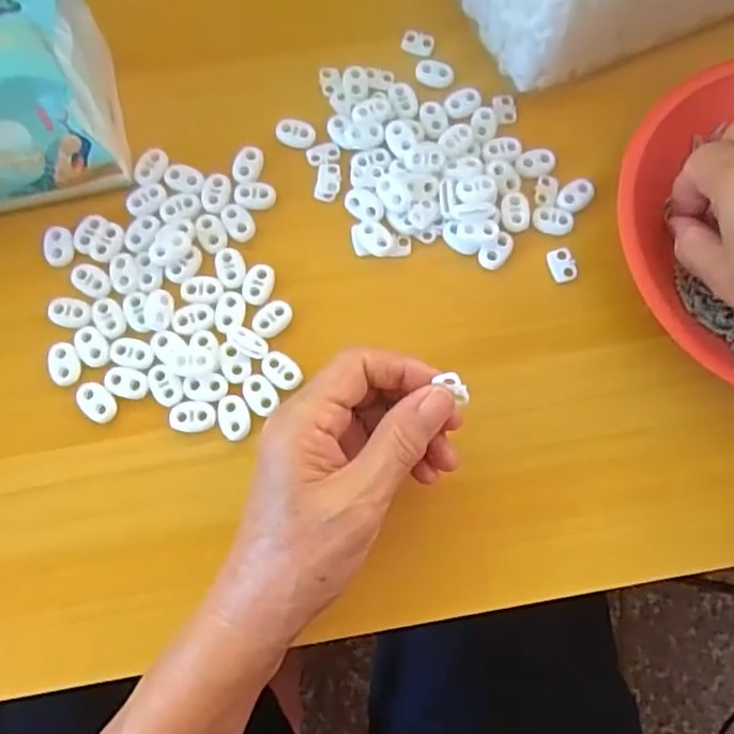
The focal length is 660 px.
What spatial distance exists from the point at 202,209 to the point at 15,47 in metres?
0.110

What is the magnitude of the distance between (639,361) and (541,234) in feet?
0.280

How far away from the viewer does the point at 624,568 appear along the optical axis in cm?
32.9

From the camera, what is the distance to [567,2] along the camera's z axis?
29.8cm

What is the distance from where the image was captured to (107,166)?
34.3cm

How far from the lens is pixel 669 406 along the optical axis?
1.141ft

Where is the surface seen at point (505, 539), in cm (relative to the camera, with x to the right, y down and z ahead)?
(7.1, 8.8, 34.0)

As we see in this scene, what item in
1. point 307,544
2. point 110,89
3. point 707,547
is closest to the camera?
point 307,544

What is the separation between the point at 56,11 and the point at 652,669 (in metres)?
0.873

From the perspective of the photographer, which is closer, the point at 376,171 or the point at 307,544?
the point at 307,544

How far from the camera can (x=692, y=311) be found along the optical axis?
1.133 feet

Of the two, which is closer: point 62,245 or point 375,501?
point 375,501

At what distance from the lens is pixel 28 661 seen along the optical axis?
0.999 feet

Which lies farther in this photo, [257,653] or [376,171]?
[376,171]

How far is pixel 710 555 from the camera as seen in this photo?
32.6 cm

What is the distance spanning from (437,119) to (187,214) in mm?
150

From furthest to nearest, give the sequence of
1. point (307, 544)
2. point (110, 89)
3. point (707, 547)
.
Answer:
point (110, 89), point (707, 547), point (307, 544)

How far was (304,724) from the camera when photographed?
775 millimetres

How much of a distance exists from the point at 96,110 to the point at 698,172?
293mm

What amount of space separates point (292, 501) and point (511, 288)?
175mm

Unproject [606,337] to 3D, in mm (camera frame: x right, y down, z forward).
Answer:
(128, -16, 356)

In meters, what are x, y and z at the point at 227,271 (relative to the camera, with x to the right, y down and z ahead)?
(-0.074, -0.051, 0.354)

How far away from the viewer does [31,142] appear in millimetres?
322
